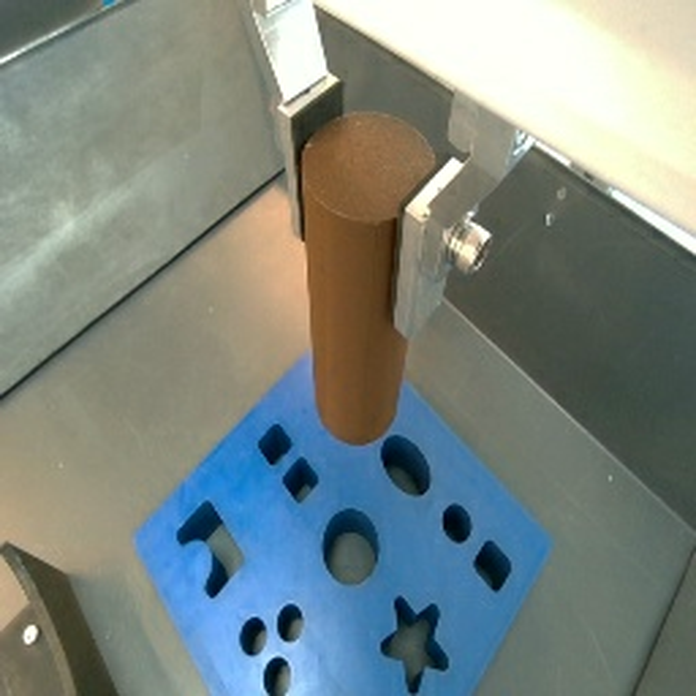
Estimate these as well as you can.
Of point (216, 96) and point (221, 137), point (221, 137) is lower.
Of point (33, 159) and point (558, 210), point (33, 159) is lower.
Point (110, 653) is 0.0 cm above the table.
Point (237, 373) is 0.0 cm above the table.
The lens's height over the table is 37.8 cm.
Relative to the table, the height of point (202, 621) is 5.0 cm.
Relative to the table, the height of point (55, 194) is 7.8 cm.
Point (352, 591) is 5.0 cm above the table.
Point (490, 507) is 5.0 cm above the table.
